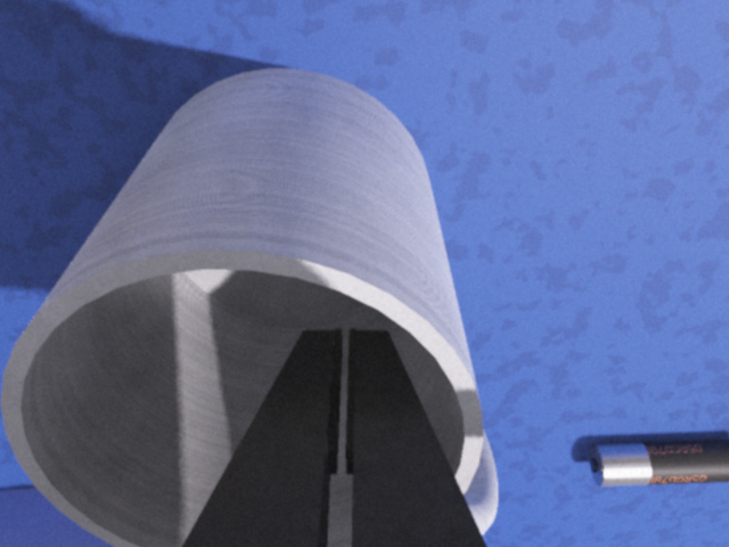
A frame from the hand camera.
### Please identify which of the mug at pixel (221,339) and the spot at pixel (619,526) is nearest the camera. Format: JSON
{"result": "mug at pixel (221,339)"}

### distance camera the spot at pixel (162,288)
Use inches. Format: JSON
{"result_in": 6.4}

### Camera-to-spot at pixel (179,148) range? Use inches. Format: JSON
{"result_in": 4.6}

### Is the camera more than 15 inches away from the battery at pixel (669,462)? Format: JSON
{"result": false}

### How far into the scene is the spot at pixel (472,72), counting from the camera? Use inches. Format: JSON
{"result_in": 5.9}

### Estimate the distance between the camera and the spot at pixel (177,468). Use inches. Format: JSON
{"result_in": 5.3}

### Tell me the distance from the viewpoint to the spot at pixel (417,43). Use inches. Format: JSON
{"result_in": 5.8}

